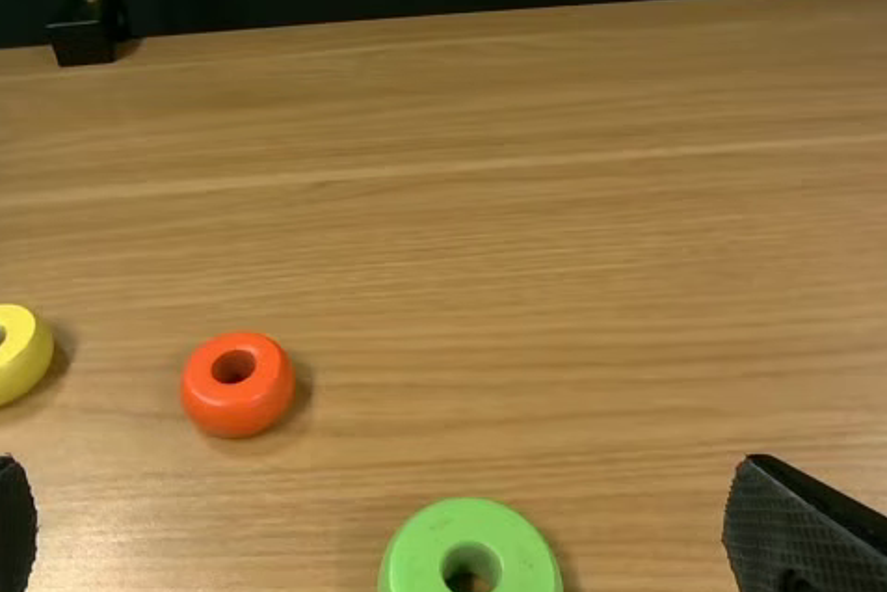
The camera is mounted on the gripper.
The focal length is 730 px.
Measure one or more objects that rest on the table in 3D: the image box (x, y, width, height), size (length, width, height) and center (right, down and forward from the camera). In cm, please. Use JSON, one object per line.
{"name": "red ring", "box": [180, 333, 116, 104], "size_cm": [4.0, 3.9, 2.1], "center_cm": [-7.9, 3.8, 27.8]}

